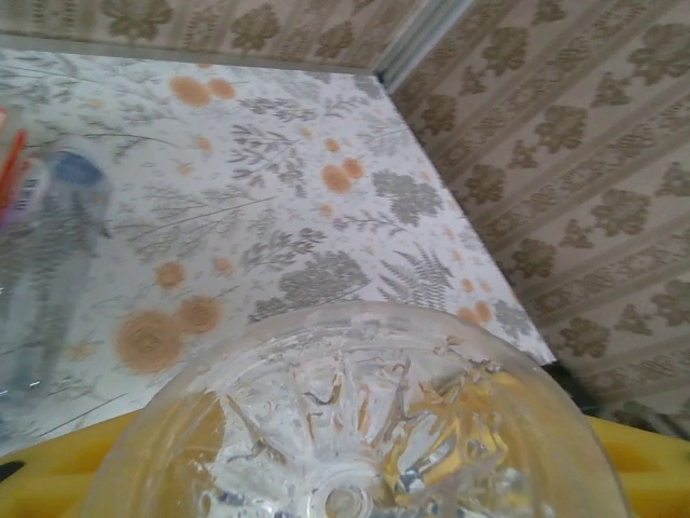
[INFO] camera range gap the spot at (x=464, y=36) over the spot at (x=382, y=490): 56.1 centimeters.
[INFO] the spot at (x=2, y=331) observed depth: 25.2 centimeters.
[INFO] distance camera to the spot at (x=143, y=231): 33.3 centimeters.
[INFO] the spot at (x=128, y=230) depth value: 32.7 centimeters.
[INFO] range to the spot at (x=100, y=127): 35.2 centimeters.
